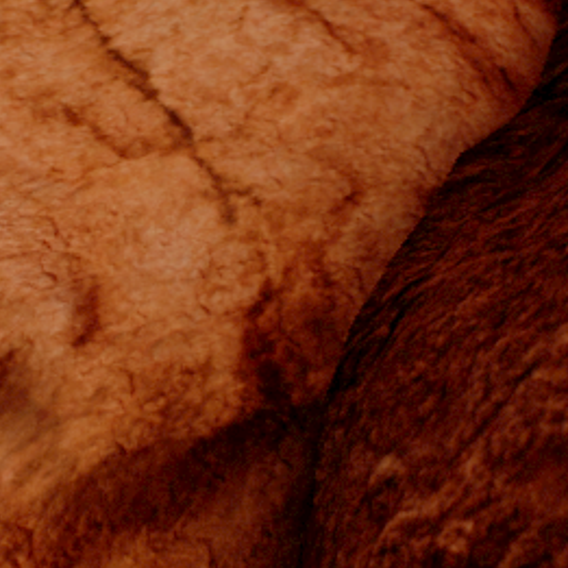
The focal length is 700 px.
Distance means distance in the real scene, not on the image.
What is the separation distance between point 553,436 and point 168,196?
2445 mm

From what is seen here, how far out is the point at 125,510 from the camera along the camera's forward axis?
3.87 meters

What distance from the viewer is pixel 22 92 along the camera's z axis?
4.08 meters

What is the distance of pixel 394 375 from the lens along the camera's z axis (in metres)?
3.63

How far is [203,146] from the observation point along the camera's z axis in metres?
4.33

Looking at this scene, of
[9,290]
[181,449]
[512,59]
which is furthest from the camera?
[512,59]

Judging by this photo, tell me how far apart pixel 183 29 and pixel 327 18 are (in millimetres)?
994

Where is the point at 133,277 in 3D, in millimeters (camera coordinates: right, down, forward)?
(-894, -40, 4004)

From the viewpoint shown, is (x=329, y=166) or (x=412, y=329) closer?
(x=412, y=329)

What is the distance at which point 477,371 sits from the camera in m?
3.07

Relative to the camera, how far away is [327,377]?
4.40m

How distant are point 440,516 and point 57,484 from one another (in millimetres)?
1998

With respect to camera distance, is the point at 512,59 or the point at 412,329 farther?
the point at 512,59

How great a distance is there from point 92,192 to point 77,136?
15.7 inches

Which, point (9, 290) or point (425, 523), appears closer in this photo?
point (425, 523)

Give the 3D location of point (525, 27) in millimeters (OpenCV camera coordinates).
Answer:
(1691, -1890, 5482)

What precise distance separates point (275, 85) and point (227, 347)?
5.66ft

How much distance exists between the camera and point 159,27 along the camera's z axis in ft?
14.8

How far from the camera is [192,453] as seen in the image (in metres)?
4.01

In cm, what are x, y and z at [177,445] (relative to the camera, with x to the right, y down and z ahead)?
(-63, 91, 398)

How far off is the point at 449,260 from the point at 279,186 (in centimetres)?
118

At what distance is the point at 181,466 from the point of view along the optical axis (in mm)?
3975

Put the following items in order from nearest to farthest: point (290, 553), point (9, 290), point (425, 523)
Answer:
point (425, 523)
point (9, 290)
point (290, 553)
